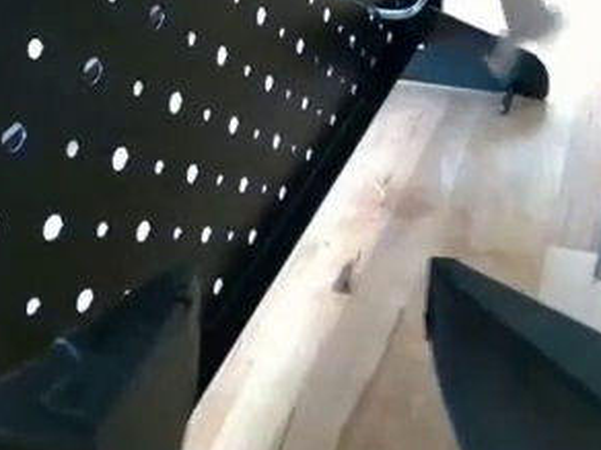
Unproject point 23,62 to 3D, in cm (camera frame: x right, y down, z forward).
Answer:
(-5.5, -3.2, 12.6)

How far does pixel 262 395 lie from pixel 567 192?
0.157 m

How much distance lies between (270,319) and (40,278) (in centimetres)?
12.7

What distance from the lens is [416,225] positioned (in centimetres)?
28.9

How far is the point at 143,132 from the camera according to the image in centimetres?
16.8

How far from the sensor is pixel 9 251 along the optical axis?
5.33 inches

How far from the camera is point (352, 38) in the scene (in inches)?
11.51

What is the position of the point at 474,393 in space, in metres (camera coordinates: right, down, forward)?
(0.023, 0.022, 0.091)

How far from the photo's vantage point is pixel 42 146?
0.449 feet

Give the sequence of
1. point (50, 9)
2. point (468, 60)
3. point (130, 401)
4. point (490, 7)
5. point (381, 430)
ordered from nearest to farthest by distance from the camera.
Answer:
point (130, 401), point (50, 9), point (381, 430), point (468, 60), point (490, 7)

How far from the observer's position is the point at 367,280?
0.270 meters

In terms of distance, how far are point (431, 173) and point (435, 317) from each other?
0.217 metres

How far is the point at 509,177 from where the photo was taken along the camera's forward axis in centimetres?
30.3

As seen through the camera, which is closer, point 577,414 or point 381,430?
point 577,414

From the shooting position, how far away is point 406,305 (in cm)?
25.8

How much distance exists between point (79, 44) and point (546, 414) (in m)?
0.114

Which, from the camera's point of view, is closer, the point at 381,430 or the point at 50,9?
the point at 50,9

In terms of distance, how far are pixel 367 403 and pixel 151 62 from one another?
0.439 ft

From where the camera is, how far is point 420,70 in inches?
14.29

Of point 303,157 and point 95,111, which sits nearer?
point 95,111

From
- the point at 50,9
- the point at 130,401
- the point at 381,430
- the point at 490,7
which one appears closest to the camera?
the point at 130,401

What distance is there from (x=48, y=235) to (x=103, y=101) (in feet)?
0.109

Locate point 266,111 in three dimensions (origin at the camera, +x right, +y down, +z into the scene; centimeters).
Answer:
(-1.2, -4.0, 22.9)
